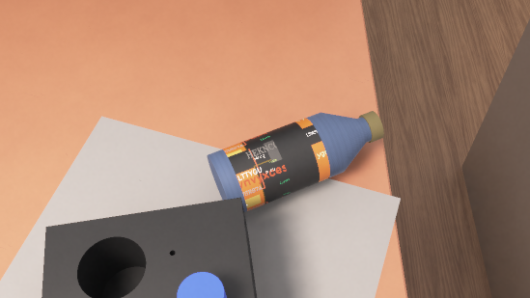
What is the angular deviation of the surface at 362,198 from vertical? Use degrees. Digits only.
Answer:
90
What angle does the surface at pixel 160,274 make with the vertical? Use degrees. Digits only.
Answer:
90
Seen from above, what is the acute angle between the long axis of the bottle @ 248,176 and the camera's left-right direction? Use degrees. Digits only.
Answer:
23
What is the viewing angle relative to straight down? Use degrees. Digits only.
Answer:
33
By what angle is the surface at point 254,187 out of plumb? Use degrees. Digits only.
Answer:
36
